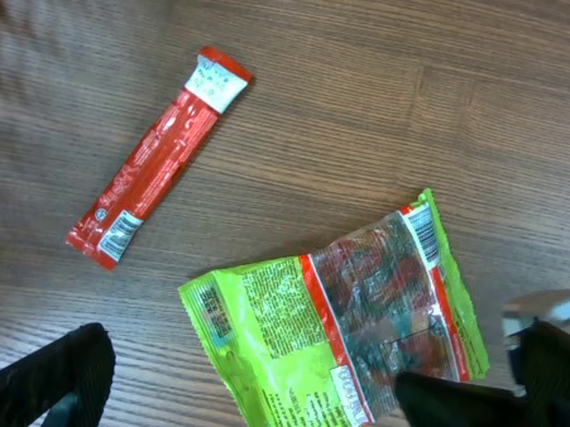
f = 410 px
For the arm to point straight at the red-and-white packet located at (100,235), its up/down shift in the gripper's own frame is 0.059 metres down.
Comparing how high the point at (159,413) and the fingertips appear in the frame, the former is lower.
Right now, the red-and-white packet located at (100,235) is 0.209 metres from the gripper tips.
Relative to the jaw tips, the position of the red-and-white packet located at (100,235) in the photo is higher.
